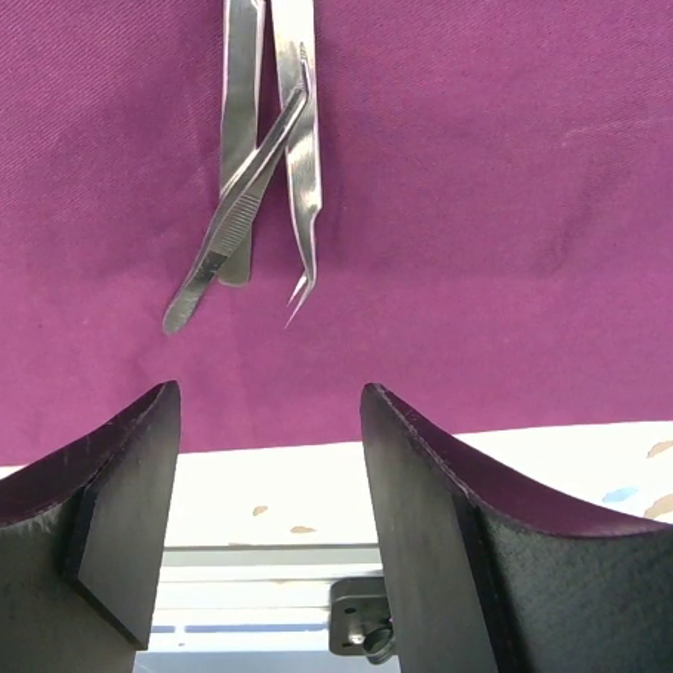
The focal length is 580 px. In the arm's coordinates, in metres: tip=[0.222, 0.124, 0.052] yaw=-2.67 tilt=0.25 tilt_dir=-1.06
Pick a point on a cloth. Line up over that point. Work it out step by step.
Cloth: at (8, 124)
Going straight down, the gripper lands at: (272, 303)
Error right in the image ≈ -0.068 m
Error up in the image ≈ 0.057 m
Image right, in the arm's axes = (cos(yaw), sin(yaw)) = (cos(-2.67), sin(-2.67)) = (-0.891, -0.454)
Image up, in the arm's axes = (-sin(yaw), cos(yaw)) = (0.454, -0.891)
Move = error right × image right + error up × image up = -0.068 × (-0.891, -0.454) + 0.057 × (0.454, -0.891) = (0.086, -0.020) m
Target = tip + move = (0.222, 0.124) + (0.086, -0.020) = (0.308, 0.104) m
Distance to move = √(0.086² + (-0.020)²) = 0.088 m
Already lined up (within 0.02 m)? 0.088 ≥ 0.02, so no
